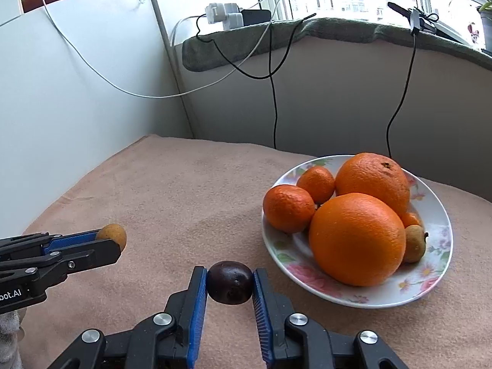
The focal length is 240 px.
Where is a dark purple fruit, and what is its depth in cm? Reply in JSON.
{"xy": [229, 282], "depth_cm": 11.2}
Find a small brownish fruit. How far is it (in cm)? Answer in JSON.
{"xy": [414, 243], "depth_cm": 14.0}
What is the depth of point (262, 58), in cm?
37.6
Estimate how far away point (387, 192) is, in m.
0.16
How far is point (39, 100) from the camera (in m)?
0.29
